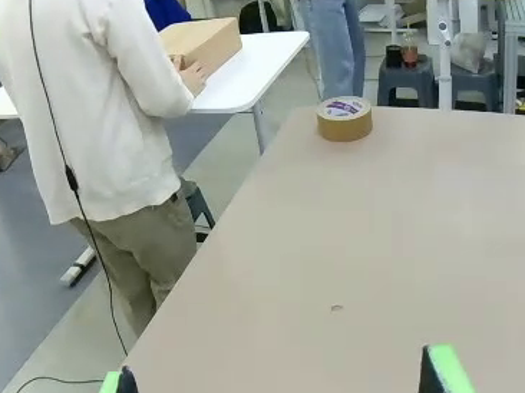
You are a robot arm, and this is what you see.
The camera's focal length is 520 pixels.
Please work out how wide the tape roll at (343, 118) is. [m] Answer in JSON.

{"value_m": 0.107}

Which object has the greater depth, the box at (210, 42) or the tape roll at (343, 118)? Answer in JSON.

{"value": "box"}

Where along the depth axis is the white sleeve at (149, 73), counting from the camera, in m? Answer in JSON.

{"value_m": 0.953}

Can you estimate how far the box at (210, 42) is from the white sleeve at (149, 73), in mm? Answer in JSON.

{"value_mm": 528}

